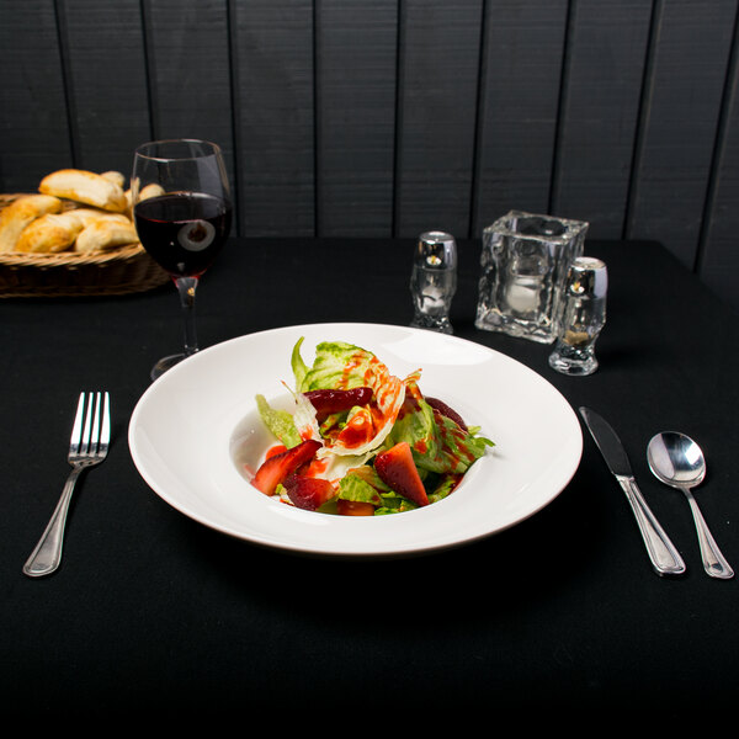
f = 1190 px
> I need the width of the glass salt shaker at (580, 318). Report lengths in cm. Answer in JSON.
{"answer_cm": 3.5}
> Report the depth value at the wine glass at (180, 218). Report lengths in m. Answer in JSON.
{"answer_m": 0.890}
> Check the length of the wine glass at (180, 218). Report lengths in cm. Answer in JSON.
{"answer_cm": 16.4}
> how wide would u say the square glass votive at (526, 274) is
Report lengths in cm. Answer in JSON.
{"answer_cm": 7.4}
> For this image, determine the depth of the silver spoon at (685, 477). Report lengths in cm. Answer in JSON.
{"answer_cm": 77.9}
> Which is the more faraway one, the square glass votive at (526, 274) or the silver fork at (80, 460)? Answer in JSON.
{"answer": "square glass votive"}
